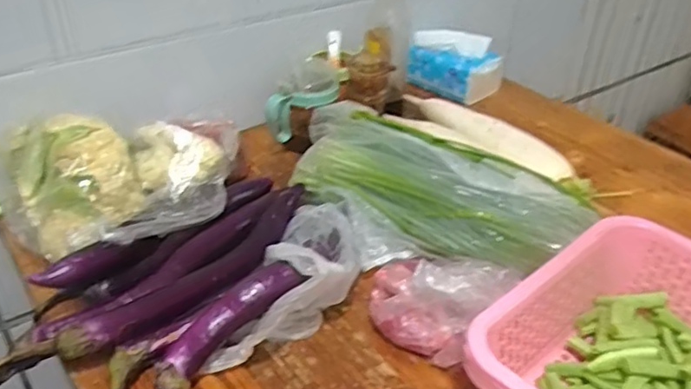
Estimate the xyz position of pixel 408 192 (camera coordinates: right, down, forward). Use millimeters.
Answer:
(64, -2, 619)

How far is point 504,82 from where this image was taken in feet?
3.175

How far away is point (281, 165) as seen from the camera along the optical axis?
2.593 feet

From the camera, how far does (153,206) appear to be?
617 mm

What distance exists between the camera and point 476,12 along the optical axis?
1076 mm

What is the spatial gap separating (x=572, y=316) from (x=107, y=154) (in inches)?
18.00

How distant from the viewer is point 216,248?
0.597m

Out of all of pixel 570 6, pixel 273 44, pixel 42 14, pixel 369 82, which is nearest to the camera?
pixel 369 82

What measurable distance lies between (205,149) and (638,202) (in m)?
0.513

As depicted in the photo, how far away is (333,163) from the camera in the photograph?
0.653 meters

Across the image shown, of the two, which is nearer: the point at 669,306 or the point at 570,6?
the point at 669,306

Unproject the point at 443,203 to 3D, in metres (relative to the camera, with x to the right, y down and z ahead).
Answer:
(0.097, 0.009, 0.602)

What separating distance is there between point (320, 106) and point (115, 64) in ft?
0.833

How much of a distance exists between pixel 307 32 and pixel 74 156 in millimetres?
419

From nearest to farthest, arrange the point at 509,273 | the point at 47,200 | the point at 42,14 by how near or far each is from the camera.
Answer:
the point at 509,273 → the point at 47,200 → the point at 42,14

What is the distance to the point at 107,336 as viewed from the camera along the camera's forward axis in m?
0.493

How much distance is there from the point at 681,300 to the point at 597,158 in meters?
0.322

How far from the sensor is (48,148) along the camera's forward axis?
1.920 ft

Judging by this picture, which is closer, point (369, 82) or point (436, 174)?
point (436, 174)

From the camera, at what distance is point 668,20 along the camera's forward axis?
1.443 metres

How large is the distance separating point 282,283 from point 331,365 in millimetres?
84

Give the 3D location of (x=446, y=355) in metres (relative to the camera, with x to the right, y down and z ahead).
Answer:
(0.086, 0.137, 0.518)

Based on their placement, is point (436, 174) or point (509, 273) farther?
point (436, 174)
